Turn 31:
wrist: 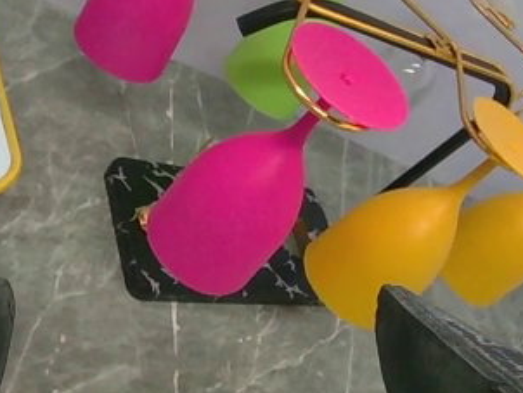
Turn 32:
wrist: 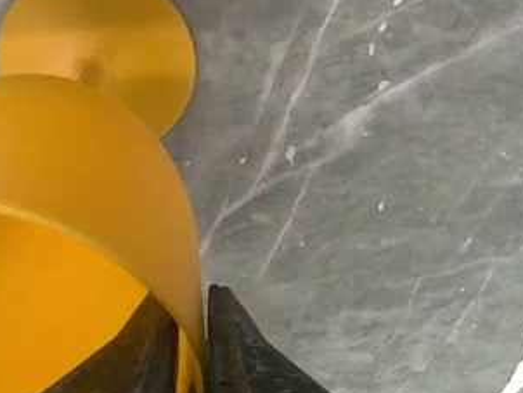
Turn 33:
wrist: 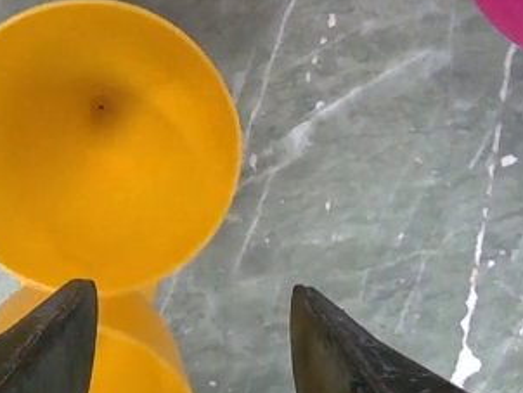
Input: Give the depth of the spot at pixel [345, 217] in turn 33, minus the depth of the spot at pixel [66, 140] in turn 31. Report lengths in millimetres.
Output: -238
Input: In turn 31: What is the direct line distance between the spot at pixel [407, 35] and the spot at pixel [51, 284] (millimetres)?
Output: 327
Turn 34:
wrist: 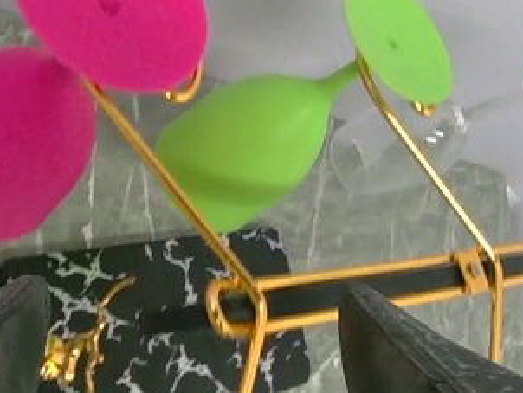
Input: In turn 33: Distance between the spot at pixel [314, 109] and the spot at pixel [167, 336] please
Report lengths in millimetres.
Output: 171
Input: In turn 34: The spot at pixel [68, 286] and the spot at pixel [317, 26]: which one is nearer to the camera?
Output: spot at pixel [68, 286]
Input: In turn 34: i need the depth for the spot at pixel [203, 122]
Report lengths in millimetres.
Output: 402
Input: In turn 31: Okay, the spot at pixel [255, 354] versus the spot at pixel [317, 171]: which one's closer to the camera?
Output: spot at pixel [255, 354]
